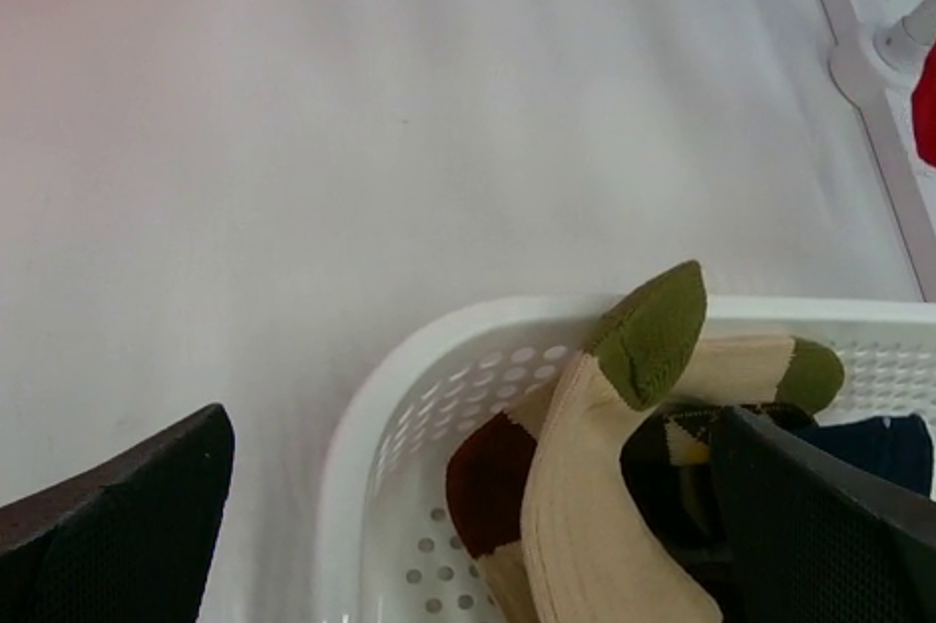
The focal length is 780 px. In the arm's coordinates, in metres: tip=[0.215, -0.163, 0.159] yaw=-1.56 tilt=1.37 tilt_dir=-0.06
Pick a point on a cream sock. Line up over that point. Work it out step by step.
Cream sock: at (616, 512)
Going straight down, the gripper lands at: (335, 574)
Error right in the picture ≈ 0.087 m
Error up in the picture ≈ 0.018 m
Picture right, in the arm's axes = (cos(yaw), sin(yaw)) = (cos(-1.56), sin(-1.56)) = (0.011, -1.000)
Picture up, in the arm's axes = (-sin(yaw), cos(yaw)) = (1.000, 0.011)
Move = error right × picture right + error up × picture up = 0.087 × (0.011, -1.000) + 0.018 × (1.000, 0.011) = (0.019, -0.087) m
Goal = tip + move = (0.215, -0.163) + (0.019, -0.087) = (0.234, -0.250) m
Length of the move = √(0.019² + (-0.087)²) = 0.089 m
Lined up to begin with (within 0.02 m)? 0.089 ≥ 0.02, so no
